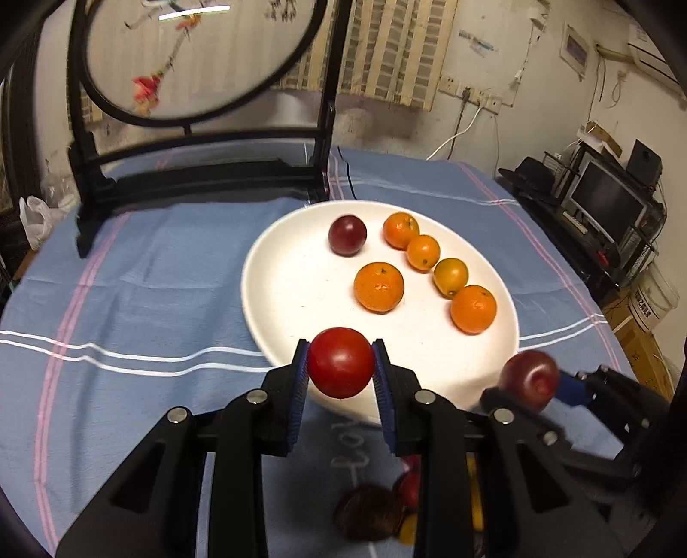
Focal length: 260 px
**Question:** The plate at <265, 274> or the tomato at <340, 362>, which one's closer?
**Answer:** the tomato

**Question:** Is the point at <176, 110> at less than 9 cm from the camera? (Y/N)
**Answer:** N

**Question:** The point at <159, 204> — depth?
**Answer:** 30.2 cm

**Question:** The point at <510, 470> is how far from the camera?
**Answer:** 4.3 cm

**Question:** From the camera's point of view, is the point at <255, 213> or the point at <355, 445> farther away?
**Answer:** the point at <255, 213>

